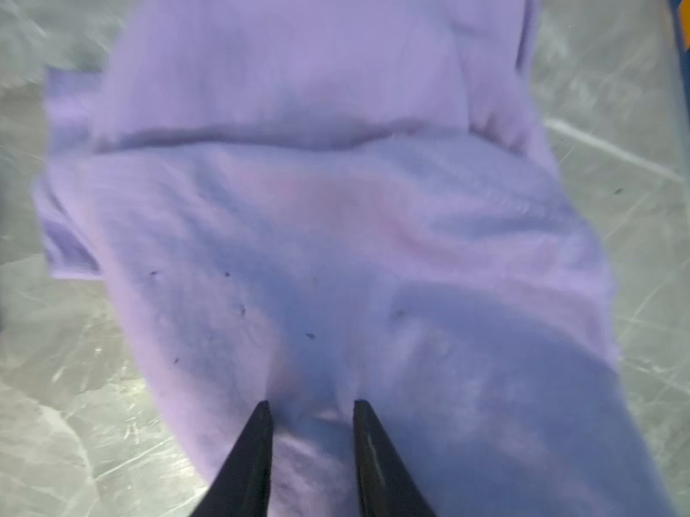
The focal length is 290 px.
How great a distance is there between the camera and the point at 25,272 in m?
0.141

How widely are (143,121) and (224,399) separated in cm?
10.4

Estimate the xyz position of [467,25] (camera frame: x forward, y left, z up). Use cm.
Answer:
(12.7, -5.1, 9.3)

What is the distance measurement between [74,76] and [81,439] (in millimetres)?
190

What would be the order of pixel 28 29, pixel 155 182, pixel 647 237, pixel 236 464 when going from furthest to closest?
pixel 647 237, pixel 28 29, pixel 155 182, pixel 236 464

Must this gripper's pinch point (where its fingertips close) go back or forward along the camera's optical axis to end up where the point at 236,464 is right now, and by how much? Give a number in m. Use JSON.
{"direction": "back", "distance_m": 0.028}

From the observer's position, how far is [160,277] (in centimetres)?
10.0

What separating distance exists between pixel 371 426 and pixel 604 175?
7.14 inches

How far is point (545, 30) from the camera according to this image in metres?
0.157

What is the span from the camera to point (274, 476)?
0.093 metres

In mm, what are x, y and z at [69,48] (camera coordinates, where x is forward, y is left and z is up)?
(129, 139, 100)

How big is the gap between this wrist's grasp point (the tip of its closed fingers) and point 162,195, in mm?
90

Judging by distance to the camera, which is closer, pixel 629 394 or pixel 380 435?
pixel 380 435

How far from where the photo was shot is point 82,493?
0.536 ft

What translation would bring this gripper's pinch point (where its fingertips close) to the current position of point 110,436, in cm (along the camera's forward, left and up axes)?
(6.5, 12.8, -5.1)

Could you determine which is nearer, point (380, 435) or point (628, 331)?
point (380, 435)

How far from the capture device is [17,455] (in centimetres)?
15.5

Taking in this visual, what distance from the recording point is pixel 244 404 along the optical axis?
0.102 meters

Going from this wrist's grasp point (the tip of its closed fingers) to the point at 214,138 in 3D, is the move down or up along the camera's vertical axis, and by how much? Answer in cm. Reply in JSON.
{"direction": "up", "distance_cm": 9.3}

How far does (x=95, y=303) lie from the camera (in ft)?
0.486

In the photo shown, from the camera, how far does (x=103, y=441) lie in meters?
0.160

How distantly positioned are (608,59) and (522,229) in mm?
117

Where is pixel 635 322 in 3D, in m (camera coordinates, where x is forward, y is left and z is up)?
(0.187, -0.165, -0.034)

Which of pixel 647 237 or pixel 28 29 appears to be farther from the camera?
pixel 647 237

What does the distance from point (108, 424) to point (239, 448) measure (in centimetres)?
15.1

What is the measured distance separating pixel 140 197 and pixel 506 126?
152 mm

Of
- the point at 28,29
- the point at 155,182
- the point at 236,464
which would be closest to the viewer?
the point at 236,464
